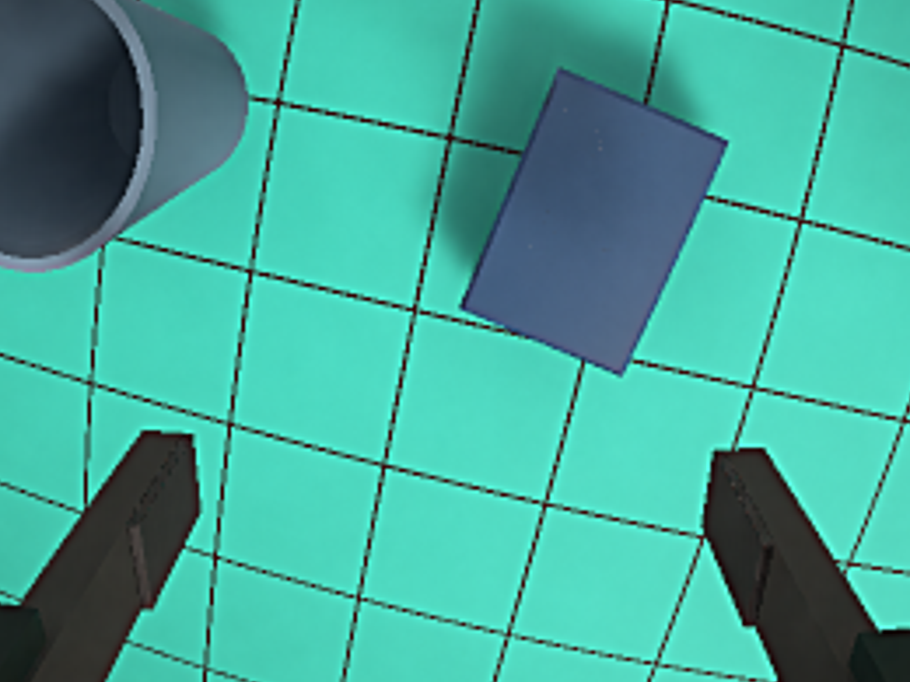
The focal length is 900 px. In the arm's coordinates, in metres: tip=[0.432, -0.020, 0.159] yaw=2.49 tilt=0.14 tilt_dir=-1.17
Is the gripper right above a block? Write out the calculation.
Block: at (593, 222)
Where the gripper would land: (499, 331)
Gap right in the image ≈ 0.024 m
Gap up in the image ≈ 0.037 m
Image right, in the arm's axes = (cos(yaw), sin(yaw)) = (cos(2.49), sin(2.49)) = (-0.795, 0.606)
Image up, in the arm's axes = (-sin(yaw), cos(yaw)) = (-0.606, -0.795)
Move = gap right × image right + gap up × image up = 0.024 × (-0.795, 0.606) + 0.037 × (-0.606, -0.795) = (-0.042, -0.015) m
New position = tip + move = (0.432, -0.020) + (-0.042, -0.015) = (0.390, -0.035) m
Length of the move = √((-0.042)² + (-0.015)²) = 0.045 m
Lined up (within 0.02 m)? 0.045 ≥ 0.02, so no
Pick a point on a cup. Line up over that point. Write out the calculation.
Cup: at (64, 113)
Where the gripper would land: (499, 331)
Gap right in the image ≈ -0.119 m
Gap up in the image ≈ 0.060 m
Image right, in the arm's axes = (cos(yaw), sin(yaw)) = (cos(2.49), sin(2.49)) = (-0.795, 0.606)
Image up, in the arm's axes = (-sin(yaw), cos(yaw)) = (-0.606, -0.795)
Move = gap right × image right + gap up × image up = -0.119 × (-0.795, 0.606) + 0.060 × (-0.606, -0.795) = (0.058, -0.120) m
New position = tip + move = (0.432, -0.020) + (0.058, -0.120) = (0.490, -0.140) m
Length of the move = √(0.058² + (-0.120)²) = 0.133 m
Lined up before moving (within 0.02 m)? 0.133 ≥ 0.02, so no
